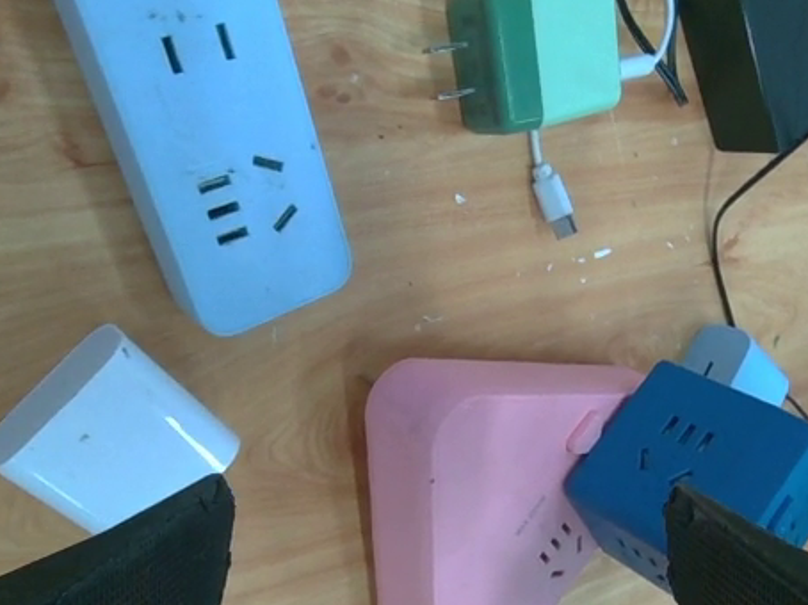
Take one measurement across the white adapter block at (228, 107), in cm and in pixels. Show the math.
True span ≈ 4.6 cm
Edges: (116, 152), (300, 79)
Apparent span = √((300 - 116)² + (152 - 79)²) = 198 px
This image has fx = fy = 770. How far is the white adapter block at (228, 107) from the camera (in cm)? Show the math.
Depth = focal length × true span / apparent span = 770 × 4.6 / 198 = 17.9 cm
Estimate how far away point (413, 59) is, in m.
0.229
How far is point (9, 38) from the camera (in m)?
0.171
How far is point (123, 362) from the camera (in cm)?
17.9
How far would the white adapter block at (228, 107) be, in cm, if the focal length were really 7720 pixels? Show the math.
Depth = focal length × true span / apparent span = 7720 × 4.6 / 198 = 179.4 cm
